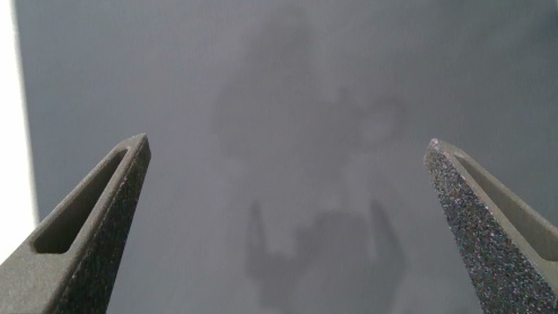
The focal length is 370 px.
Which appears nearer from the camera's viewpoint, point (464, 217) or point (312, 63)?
point (464, 217)

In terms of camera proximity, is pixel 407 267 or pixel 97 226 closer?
pixel 97 226

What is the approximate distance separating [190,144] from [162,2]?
0.152 metres

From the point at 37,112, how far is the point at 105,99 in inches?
3.14

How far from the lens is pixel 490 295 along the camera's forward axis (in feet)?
0.304

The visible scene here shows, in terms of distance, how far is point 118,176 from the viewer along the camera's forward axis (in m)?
0.096

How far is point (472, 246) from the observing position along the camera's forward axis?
10.1 cm

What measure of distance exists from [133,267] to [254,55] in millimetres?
233

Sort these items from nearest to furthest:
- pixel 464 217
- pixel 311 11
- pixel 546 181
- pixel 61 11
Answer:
pixel 464 217 < pixel 546 181 < pixel 311 11 < pixel 61 11

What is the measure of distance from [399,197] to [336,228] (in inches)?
2.36

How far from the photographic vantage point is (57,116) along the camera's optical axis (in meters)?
0.369

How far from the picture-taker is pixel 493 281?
0.092m

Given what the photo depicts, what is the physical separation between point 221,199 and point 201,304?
9.7 centimetres

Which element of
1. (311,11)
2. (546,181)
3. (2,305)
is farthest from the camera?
(311,11)

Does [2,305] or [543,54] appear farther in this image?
[543,54]

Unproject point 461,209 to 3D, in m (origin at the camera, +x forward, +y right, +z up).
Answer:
(0.107, 0.052, -0.015)

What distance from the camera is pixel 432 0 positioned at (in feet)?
1.094

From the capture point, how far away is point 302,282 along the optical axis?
0.319m

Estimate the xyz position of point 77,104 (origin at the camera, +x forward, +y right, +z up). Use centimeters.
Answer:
(36.7, -21.0, 5.5)

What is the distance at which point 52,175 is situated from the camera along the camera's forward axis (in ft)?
1.184

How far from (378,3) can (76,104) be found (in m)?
0.315

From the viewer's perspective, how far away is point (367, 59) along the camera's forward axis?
0.335 meters

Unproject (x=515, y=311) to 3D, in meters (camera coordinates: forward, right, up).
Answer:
(0.084, 0.053, -0.034)
